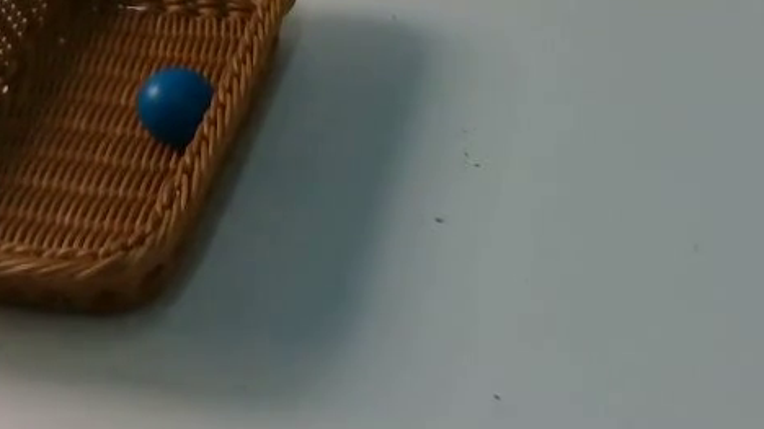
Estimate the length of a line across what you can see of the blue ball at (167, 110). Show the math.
Real span ≈ 4.2 cm
Edges: (155, 137), (188, 68)
Span in the image = √((188 − 155)² + (137 − 68)²) = 76 px
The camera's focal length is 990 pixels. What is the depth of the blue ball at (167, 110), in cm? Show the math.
Distance from the camera = focal length × real span / span in the image = 990 × 4.2 / 76 = 54.7 cm
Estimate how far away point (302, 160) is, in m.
0.573
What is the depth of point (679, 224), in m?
0.533
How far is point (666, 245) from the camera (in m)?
0.523
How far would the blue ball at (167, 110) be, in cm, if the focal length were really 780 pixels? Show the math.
Distance from the camera = focal length × real span / span in the image = 780 × 4.2 / 76 = 43.1 cm
